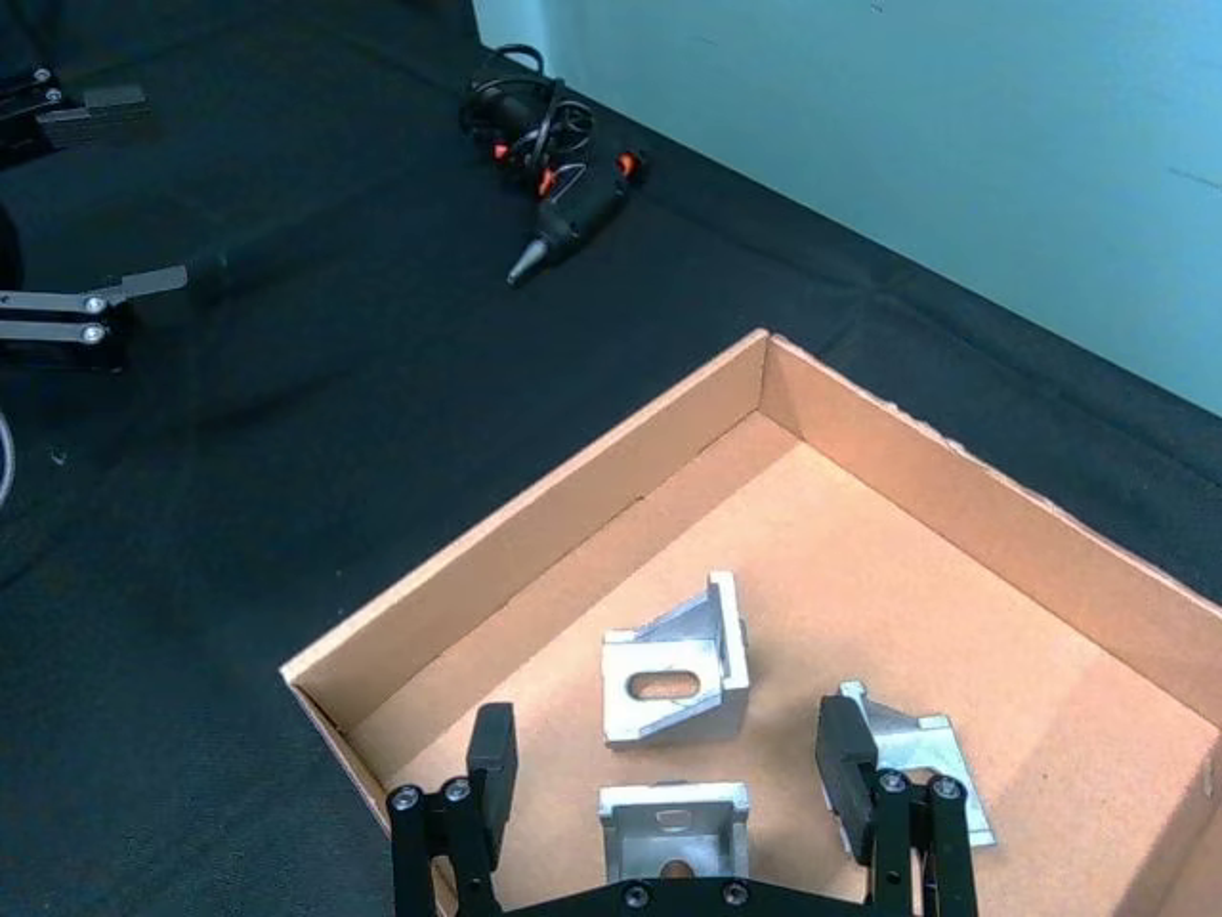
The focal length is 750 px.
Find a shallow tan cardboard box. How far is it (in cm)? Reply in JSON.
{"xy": [898, 568], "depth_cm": 25.9}
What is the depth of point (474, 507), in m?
0.286
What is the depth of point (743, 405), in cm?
29.8
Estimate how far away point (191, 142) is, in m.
0.471
